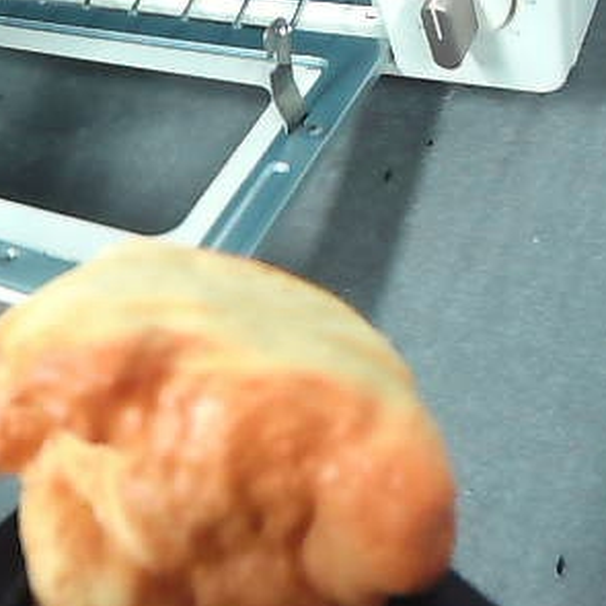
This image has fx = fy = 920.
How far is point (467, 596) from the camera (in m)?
0.086
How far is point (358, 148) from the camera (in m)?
0.392
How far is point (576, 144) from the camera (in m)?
0.357
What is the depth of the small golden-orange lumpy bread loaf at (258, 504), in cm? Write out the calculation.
Actual span ≈ 3.8 cm
Edge pixels: (19, 504), (455, 504)
Span in the image = 455 − 19 = 436 px
Distance from the camera = focal length × actual span / span in the image = 920 × 3.8 / 436 = 8.0 cm
